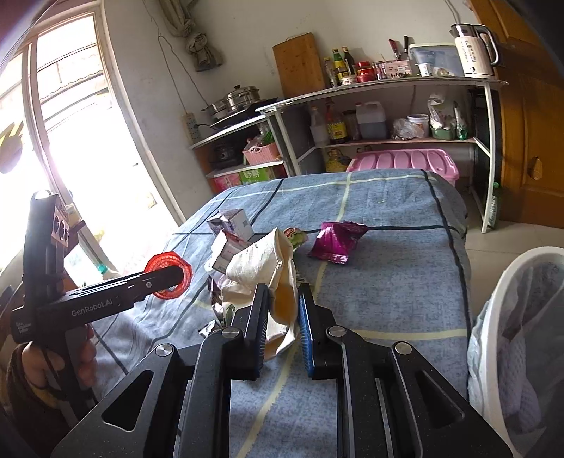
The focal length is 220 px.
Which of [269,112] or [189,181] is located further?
[189,181]

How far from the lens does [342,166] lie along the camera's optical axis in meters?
1.231

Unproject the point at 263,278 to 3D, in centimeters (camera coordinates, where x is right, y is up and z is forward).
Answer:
(-1.1, -2.6, 13.6)

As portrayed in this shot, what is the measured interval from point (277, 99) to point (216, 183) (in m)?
0.741

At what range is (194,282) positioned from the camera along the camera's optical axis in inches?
12.55

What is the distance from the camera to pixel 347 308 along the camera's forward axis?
197 mm

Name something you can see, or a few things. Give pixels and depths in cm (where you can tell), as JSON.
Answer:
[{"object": "table", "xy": [387, 282], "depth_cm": 20.0}, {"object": "pink tub", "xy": [405, 160], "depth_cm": 86.7}, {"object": "magenta packet", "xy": [336, 237], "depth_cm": 24.2}, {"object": "liner", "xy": [518, 338]}, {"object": "cream paper bag", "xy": [264, 267], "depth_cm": 13.6}]

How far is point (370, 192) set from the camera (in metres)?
0.357

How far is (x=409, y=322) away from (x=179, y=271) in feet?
0.701

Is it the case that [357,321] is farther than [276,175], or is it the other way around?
[276,175]

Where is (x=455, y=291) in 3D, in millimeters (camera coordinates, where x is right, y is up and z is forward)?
(168, -53, 153)

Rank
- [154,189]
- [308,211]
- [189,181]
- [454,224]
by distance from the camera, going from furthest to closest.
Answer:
[189,181], [154,189], [308,211], [454,224]

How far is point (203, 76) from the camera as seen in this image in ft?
4.246

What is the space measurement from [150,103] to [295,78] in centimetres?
96.2

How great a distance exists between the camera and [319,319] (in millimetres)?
87

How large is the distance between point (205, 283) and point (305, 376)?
0.685ft

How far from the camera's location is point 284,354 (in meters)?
0.179

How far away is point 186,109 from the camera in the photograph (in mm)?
1257
